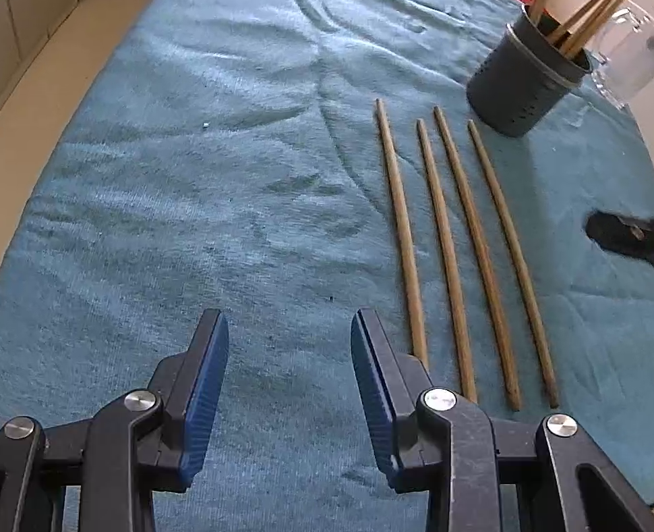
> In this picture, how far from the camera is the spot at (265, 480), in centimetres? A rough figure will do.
about 18 centimetres
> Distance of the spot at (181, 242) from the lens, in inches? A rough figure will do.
about 8 inches
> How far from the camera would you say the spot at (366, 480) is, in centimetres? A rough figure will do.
about 19 centimetres
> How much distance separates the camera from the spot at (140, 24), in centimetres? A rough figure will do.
about 24 centimetres
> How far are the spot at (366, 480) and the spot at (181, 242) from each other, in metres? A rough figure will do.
about 0.15 metres
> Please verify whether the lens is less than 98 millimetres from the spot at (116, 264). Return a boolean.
false
